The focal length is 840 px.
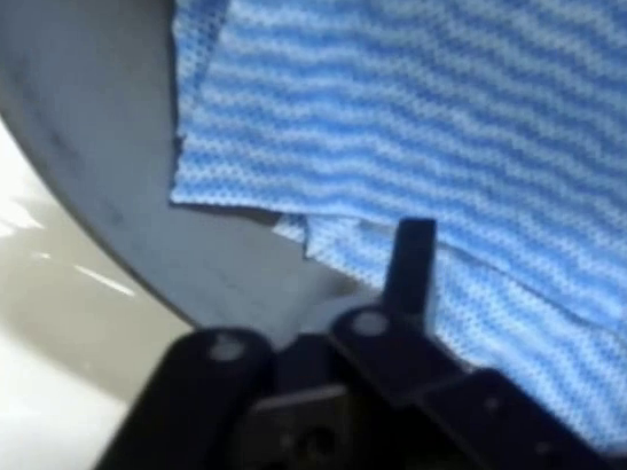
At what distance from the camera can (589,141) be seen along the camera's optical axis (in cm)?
15.7

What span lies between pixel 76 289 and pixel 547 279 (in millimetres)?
146

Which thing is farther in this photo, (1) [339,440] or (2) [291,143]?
(2) [291,143]

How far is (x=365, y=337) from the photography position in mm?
117

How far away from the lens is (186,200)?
0.546 feet

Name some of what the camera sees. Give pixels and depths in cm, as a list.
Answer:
- blue cloth (600, 40): 14.3 cm
- pan (29, 23): 13.1 cm

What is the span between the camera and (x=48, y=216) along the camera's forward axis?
25.5cm

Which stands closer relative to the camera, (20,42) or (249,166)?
(20,42)

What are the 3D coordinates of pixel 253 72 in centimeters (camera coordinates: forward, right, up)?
(15.6, -1.1, 3.0)

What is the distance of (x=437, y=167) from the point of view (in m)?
0.17

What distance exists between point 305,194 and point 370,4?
0.137ft

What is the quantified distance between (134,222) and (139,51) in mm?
32

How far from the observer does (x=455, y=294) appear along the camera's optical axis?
18.0 cm

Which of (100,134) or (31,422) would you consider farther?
(31,422)

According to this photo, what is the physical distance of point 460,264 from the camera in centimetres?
17.9

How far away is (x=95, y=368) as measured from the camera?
0.28 metres

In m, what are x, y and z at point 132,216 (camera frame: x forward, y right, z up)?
(0.161, -0.032, 0.004)
